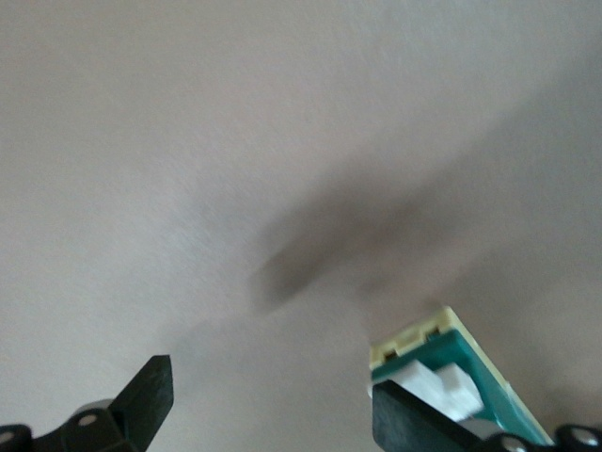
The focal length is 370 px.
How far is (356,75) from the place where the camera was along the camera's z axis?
5.61 inches

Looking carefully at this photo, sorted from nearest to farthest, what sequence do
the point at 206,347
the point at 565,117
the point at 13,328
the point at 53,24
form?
the point at 565,117 → the point at 53,24 → the point at 206,347 → the point at 13,328

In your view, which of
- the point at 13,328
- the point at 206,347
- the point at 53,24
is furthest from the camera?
the point at 13,328

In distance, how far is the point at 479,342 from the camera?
16.7 centimetres

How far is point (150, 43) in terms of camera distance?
0.154 m

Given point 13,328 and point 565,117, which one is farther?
point 13,328

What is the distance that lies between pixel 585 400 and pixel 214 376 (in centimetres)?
18.4

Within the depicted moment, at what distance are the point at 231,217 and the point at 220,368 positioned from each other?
3.53 inches

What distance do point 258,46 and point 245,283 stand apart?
10.8 cm

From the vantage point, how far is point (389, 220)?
158 mm

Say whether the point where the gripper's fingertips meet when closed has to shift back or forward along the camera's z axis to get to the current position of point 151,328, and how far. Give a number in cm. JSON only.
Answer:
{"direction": "forward", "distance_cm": 3.9}

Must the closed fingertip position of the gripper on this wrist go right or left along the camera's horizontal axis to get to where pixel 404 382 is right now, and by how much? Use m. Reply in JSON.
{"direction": "right", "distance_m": 0.048}

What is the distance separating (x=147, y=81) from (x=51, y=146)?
0.211ft

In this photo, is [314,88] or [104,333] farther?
[104,333]

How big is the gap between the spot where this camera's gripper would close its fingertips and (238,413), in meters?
0.072

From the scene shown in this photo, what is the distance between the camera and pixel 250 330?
0.624 feet

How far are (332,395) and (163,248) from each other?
11.7 cm

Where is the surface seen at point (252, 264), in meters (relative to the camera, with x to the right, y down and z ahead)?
(-0.025, 0.018, 0.178)

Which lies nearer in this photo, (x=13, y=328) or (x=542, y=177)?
(x=542, y=177)

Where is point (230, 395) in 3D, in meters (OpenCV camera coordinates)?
(-0.041, 0.096, 0.207)

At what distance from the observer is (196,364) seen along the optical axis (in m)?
0.205

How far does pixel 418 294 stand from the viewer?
0.166m

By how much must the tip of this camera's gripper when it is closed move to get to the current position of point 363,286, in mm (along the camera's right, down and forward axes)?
(39, -32, 6)

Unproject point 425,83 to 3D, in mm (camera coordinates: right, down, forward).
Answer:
(47, -55, 139)

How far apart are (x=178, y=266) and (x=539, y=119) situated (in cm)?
17.2

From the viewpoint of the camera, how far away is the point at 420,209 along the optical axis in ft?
0.504

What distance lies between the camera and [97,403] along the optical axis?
22.7 centimetres
